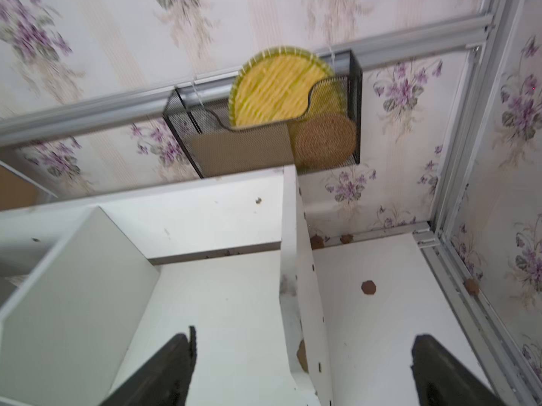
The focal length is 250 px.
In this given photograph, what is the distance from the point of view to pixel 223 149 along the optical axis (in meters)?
0.387

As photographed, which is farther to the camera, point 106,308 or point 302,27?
point 302,27

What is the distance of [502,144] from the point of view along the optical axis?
39.1cm

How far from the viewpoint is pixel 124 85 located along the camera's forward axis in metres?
0.444

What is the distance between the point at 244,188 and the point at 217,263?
12.0 centimetres

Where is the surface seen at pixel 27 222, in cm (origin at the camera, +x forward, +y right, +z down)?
(27.8, -23.9, 1.8)

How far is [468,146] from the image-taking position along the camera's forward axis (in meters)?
0.453

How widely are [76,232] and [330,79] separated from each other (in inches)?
12.96

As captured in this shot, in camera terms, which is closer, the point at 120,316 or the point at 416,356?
the point at 416,356

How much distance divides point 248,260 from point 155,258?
10.4 cm

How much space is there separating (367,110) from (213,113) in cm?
27.3

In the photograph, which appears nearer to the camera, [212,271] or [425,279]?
[212,271]

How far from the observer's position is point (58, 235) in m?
0.287

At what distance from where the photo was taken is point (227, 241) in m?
0.278

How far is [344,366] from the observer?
0.425 m

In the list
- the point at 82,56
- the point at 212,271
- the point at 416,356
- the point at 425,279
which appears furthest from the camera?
the point at 425,279

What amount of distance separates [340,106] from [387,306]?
1.183 feet

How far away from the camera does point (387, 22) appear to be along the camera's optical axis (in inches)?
14.36

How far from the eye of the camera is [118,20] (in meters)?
0.389

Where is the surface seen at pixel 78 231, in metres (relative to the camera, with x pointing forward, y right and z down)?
(0.235, -0.163, 0.023)

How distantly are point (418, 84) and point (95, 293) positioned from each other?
524 millimetres

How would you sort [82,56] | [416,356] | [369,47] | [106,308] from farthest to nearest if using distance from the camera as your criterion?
[82,56] > [369,47] > [106,308] > [416,356]

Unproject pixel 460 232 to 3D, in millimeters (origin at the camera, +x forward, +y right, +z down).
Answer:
(548, 440, 64)
